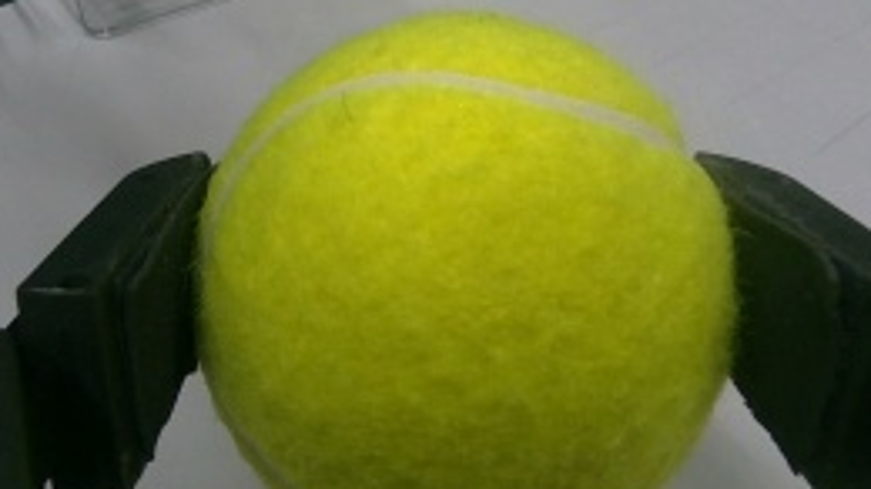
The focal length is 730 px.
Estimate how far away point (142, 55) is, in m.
0.260
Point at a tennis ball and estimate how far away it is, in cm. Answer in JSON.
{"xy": [467, 303], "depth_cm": 5.3}
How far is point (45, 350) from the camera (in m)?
0.065
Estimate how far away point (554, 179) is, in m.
0.056
